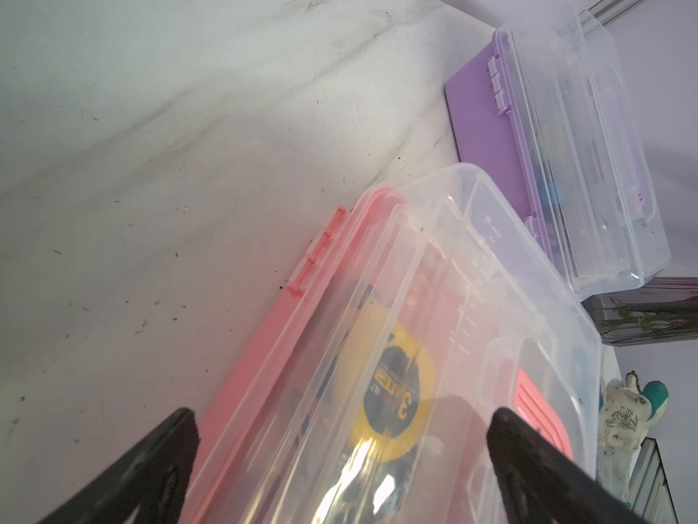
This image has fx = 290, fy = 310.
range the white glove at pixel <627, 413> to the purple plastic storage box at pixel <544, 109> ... 15.3 inches
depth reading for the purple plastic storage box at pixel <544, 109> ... 11.4 inches
